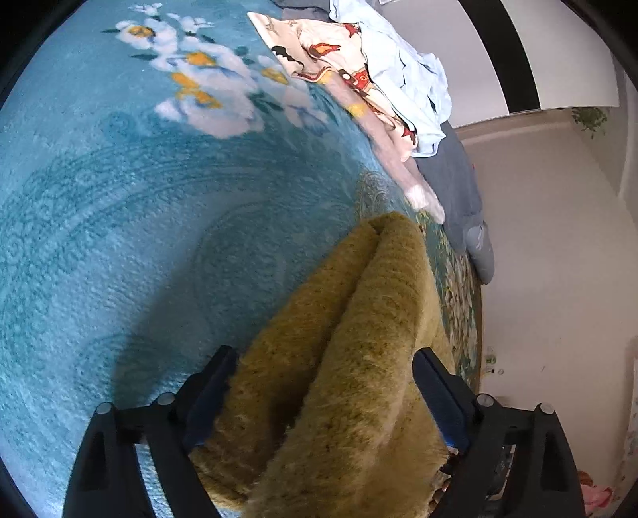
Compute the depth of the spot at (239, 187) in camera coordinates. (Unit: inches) Estimated at 5.0 inches.
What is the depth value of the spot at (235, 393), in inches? About 3.7 inches from the camera.
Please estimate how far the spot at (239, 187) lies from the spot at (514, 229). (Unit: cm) Roughly 271.2 centimeters.
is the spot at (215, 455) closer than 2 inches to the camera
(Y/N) N
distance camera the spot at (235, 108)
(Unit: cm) Approximately 12.9 centimeters.
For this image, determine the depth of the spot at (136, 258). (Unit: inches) The camera is 3.2 inches from the spot at (136, 258).
